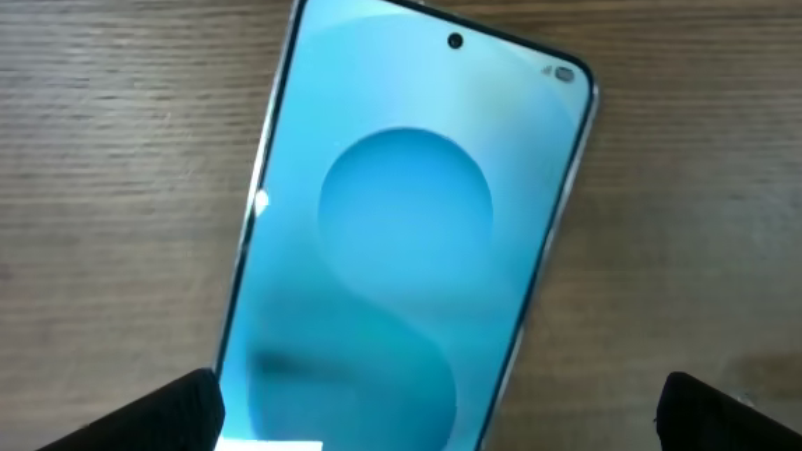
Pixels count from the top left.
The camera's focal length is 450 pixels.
fingertip offset to the phone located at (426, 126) - left by 4 mm / up by 49 mm / forward by 32 mm
